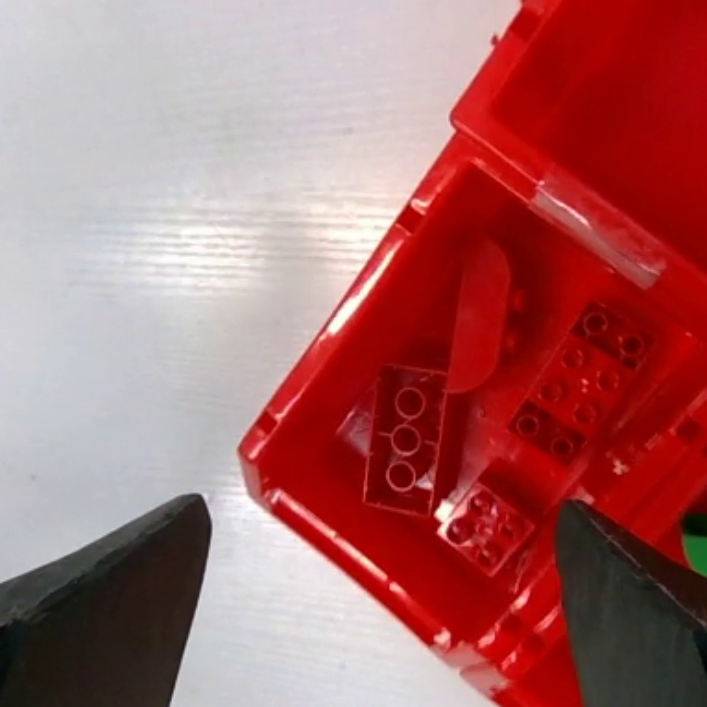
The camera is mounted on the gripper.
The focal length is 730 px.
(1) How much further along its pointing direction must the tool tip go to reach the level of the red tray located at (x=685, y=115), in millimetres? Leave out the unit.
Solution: 183
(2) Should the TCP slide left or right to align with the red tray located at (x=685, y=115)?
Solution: right
